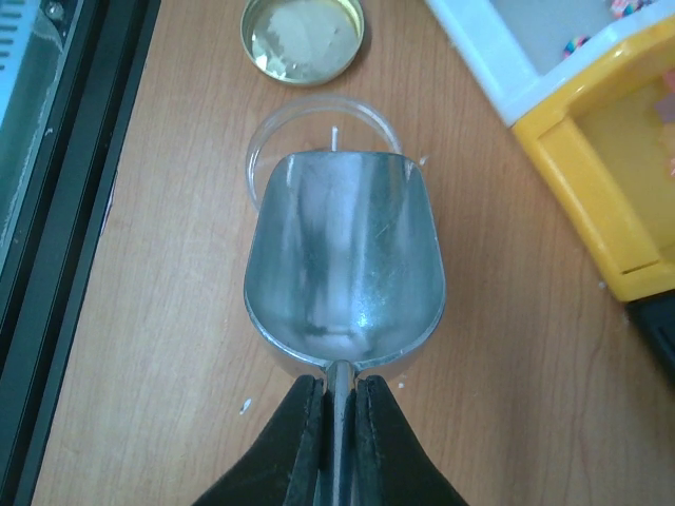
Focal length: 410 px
- From this vantage point, how far off is point (410, 65) in centimetres? Just the number.
= 28.8
- I need the actual distance from the black frame rail @ (74, 211) to the scoop @ (343, 253), not the on-screen one. Use centimetres. Just the number.
= 23.3
- What's the straight distance from point (529, 411) over to point (286, 118) in centimetres? Just the number.
= 24.3
- For this image, determine the depth of the scoop @ (343, 253). Use centimetres. Just the number.
= 12.9
